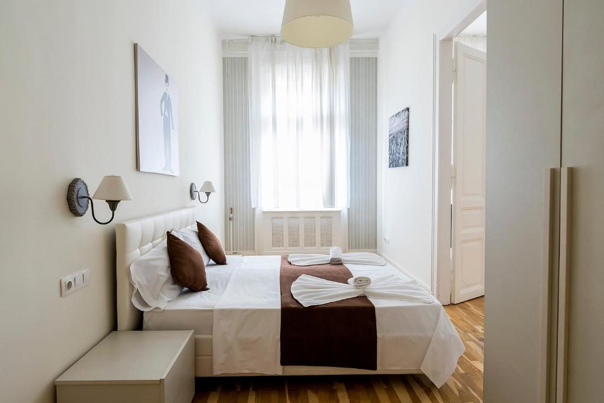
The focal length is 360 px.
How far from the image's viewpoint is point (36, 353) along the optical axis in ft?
4.59

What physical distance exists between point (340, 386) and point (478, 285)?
2.24 m

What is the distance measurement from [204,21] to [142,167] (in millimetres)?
2837

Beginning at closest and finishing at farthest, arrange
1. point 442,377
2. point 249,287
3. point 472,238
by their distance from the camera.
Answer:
1. point 442,377
2. point 249,287
3. point 472,238

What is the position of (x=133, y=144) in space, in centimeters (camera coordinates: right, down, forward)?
(-109, -37, 232)

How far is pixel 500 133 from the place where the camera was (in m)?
1.21

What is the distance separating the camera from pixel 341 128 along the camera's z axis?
5.46 meters

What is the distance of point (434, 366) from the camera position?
2.07 meters

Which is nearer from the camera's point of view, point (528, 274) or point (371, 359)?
point (528, 274)

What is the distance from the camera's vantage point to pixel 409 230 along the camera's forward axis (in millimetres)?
4324

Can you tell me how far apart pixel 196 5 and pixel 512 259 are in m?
4.23

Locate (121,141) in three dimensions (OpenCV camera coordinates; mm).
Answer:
(-1087, -358, 2154)

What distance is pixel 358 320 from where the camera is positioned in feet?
6.85

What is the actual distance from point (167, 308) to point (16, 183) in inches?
43.8

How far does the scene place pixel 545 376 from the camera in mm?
985

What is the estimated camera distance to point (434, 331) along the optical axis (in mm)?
2119

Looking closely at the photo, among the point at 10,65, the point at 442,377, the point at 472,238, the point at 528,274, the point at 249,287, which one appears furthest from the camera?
the point at 472,238

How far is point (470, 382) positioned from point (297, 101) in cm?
429

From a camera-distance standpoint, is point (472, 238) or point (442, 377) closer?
point (442, 377)

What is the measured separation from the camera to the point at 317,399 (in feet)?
6.76

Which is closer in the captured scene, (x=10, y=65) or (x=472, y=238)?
(x=10, y=65)

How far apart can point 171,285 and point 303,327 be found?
0.90 meters

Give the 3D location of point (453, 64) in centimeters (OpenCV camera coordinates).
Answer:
(147, -133, 349)
